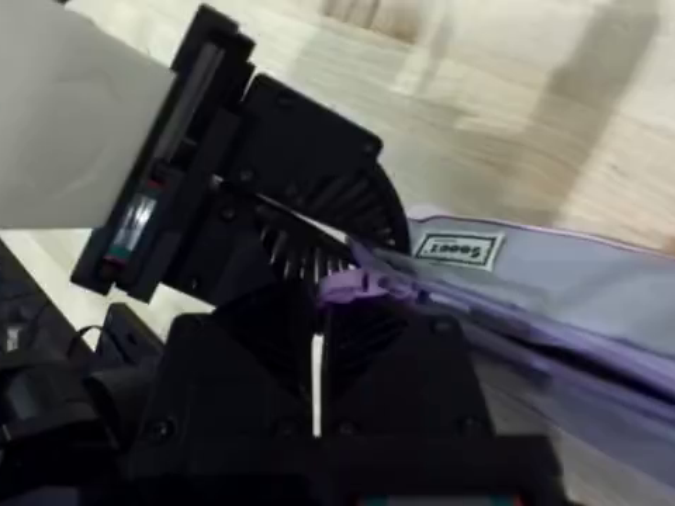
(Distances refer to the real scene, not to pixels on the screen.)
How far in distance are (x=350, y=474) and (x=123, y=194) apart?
0.350 feet

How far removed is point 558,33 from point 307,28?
0.16 metres

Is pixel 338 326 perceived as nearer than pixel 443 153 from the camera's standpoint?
Yes

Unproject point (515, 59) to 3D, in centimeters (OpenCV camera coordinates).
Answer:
(9.2, -10.0, 26.9)

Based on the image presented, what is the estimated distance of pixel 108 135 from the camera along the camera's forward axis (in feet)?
0.44

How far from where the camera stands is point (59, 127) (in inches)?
4.56

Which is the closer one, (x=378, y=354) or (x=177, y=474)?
(x=177, y=474)

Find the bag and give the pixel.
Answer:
(601, 302)

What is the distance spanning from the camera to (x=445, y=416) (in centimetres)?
11.8

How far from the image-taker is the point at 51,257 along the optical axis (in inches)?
21.51

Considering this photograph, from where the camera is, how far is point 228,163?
0.568 feet

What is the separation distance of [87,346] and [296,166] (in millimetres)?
394

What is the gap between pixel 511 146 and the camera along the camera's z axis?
0.889 feet

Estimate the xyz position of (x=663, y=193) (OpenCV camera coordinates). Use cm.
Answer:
(14.3, -2.6, 23.4)

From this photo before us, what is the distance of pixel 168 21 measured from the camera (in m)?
0.43

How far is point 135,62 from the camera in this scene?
0.13 meters

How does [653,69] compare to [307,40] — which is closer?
[653,69]

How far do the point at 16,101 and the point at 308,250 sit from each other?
116 mm
